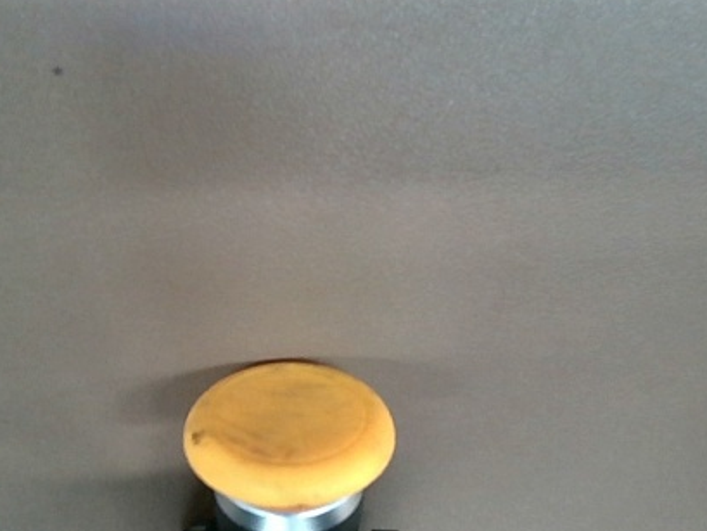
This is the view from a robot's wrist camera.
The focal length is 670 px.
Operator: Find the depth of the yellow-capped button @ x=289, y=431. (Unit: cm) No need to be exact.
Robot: 12
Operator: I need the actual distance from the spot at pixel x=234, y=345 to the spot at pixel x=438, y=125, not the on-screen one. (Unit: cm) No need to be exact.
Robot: 6
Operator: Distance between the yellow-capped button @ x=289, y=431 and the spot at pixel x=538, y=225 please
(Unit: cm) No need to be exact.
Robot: 7
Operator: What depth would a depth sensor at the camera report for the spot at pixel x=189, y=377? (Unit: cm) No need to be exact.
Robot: 14
